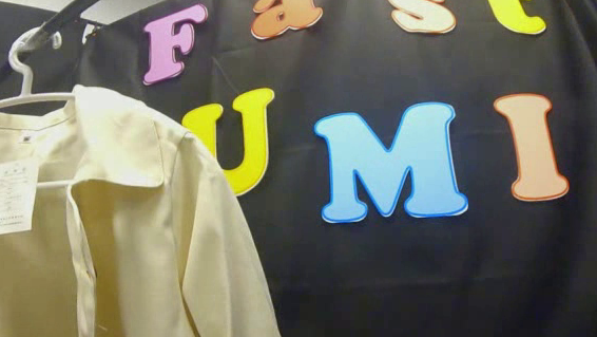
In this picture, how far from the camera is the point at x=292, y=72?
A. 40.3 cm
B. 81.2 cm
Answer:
B.
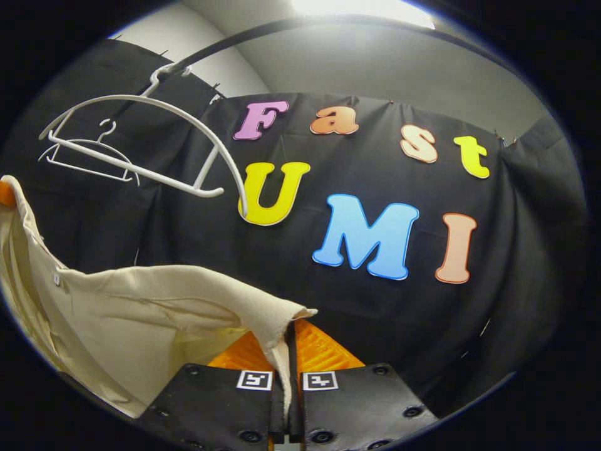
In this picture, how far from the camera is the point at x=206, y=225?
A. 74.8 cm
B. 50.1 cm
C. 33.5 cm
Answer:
A.
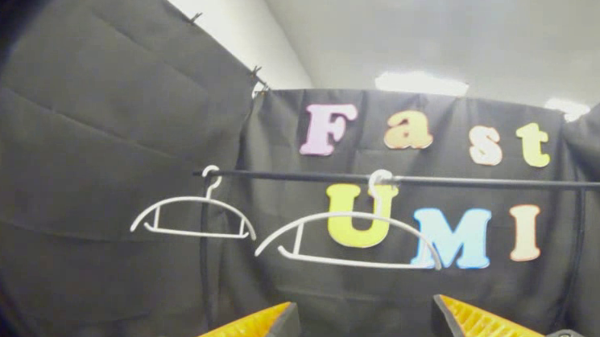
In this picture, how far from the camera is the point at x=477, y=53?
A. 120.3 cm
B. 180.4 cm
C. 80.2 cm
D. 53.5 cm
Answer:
B.
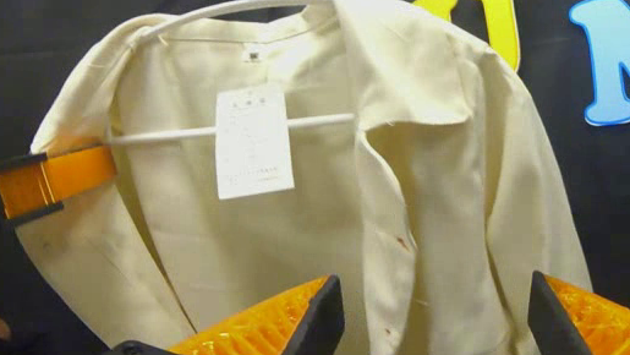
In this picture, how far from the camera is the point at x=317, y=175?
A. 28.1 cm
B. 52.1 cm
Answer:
A.
